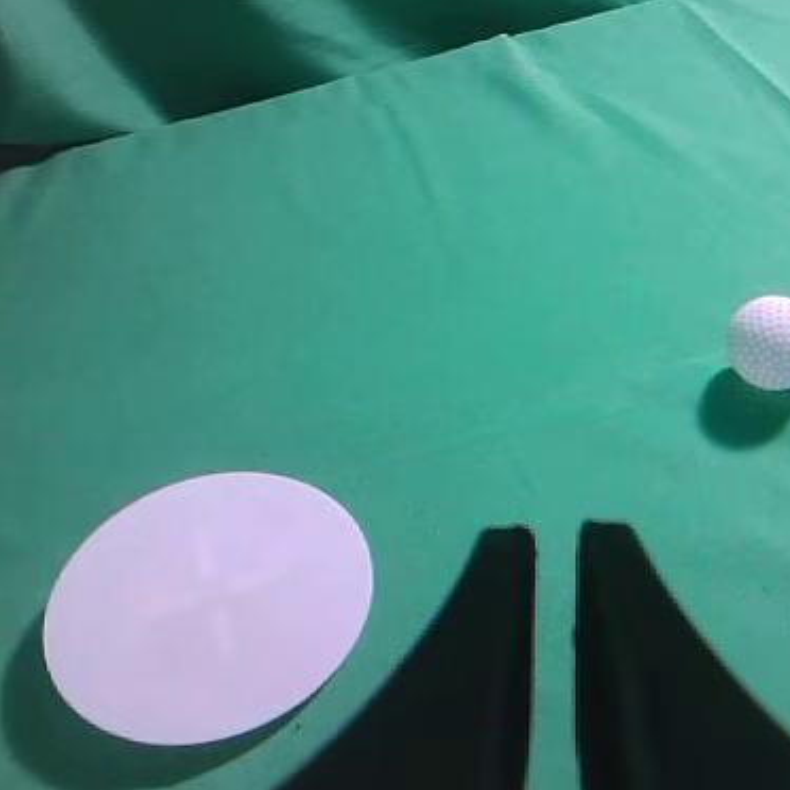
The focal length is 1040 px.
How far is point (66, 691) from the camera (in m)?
0.364
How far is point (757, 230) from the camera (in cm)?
53.5
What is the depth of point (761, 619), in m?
0.368
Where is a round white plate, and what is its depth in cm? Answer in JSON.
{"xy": [217, 597], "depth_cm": 39.3}
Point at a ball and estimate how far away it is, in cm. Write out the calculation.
Position in the image: (776, 332)
Endpoints: (777, 296), (777, 389)
Apparent size = 389 - 296 = 93 px
Physical size ≈ 3.9 cm
Distance from the camera = focal length × physical size / apparent size = 1040 × 3.9 / 93 = 43.6 cm
